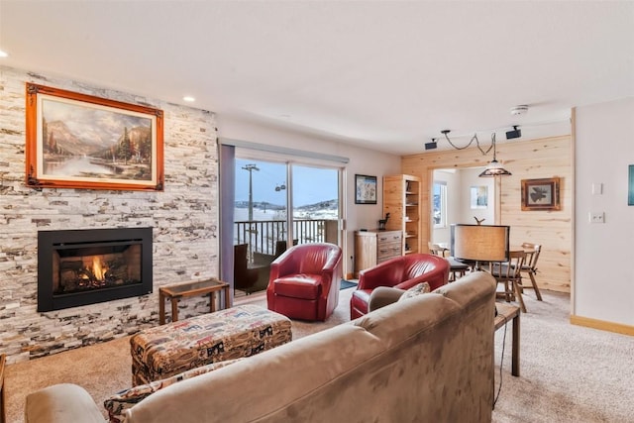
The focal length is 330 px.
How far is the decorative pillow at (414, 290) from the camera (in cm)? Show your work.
Edge pixels: (399, 298), (430, 289)
Physical size ≈ 20.0 cm
Apparent size = √((430 - 399)² + (298 - 289)²) = 32 px
Depth = focal length · physical size / apparent size = 330 · 20.0 / 32 = 206.2 cm
